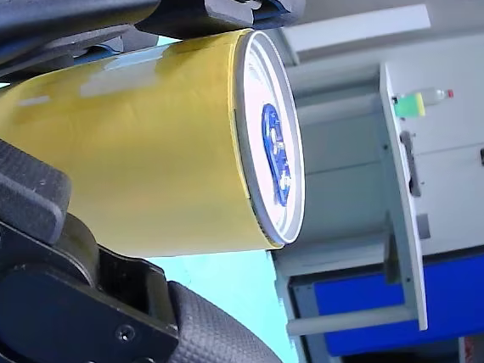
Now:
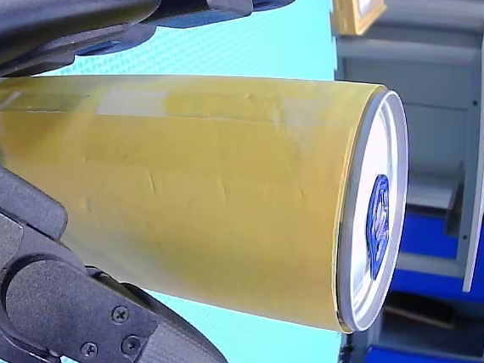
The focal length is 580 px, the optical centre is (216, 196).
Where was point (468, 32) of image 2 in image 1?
[364, 82]
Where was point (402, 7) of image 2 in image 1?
[293, 76]
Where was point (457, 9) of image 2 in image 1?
[348, 63]
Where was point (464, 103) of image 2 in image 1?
[375, 154]
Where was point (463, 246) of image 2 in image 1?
[408, 288]
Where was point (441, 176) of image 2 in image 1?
[370, 232]
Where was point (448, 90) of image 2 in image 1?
[357, 146]
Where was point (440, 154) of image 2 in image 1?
[363, 211]
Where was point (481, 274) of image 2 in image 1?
[434, 313]
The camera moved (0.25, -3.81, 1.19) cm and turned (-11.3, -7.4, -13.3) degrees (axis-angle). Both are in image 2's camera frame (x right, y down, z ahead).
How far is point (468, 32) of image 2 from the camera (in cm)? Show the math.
In image 1: (364, 82)
Lens distortion: too large to triangulate
Depth by eye ≈ 202.3 cm
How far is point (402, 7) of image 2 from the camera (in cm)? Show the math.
In image 1: (293, 76)
Lens distortion: too large to triangulate
Depth by eye ≈ 214.0 cm
